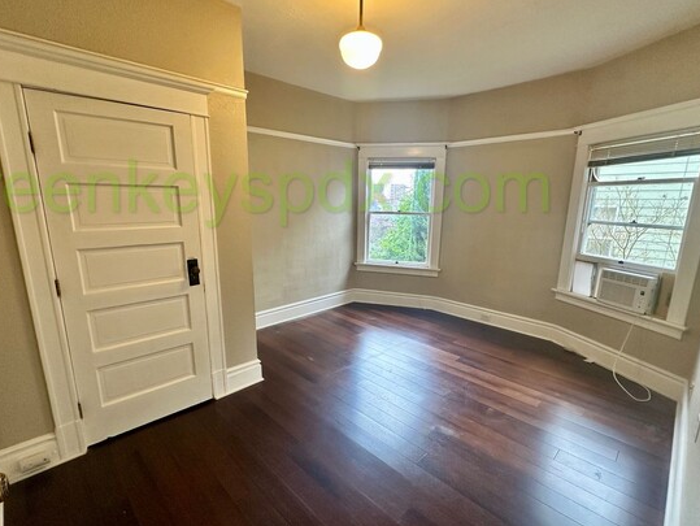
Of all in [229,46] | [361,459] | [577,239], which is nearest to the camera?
[361,459]

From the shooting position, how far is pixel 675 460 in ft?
6.32

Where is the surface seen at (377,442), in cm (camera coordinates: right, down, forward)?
(16, 110, 206)

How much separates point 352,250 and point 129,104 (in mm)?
3283

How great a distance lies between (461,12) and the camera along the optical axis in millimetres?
2375

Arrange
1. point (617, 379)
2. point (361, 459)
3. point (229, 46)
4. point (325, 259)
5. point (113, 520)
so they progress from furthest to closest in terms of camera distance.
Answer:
point (325, 259), point (617, 379), point (229, 46), point (361, 459), point (113, 520)

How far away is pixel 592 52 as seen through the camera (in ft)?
9.65

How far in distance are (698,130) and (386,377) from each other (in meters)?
2.88

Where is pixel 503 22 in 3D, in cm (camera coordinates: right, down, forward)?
(107, -168, 250)

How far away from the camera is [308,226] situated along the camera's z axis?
4.19 m

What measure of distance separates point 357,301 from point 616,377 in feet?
9.73

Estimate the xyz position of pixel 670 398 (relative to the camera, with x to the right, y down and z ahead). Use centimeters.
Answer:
(243, 103, 264)

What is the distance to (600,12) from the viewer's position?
2.36 meters

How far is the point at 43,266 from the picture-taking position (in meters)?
1.71

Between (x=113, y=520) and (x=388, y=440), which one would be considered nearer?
(x=113, y=520)

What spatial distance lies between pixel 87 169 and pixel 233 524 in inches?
75.1

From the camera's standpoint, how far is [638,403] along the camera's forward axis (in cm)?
256

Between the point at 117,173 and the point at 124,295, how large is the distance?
0.69 meters

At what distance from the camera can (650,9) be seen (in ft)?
7.63

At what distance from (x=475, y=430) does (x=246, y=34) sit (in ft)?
10.8

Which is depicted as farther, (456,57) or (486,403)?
(456,57)

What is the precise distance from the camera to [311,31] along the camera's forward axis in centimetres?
265

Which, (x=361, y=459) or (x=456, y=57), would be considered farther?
(x=456, y=57)
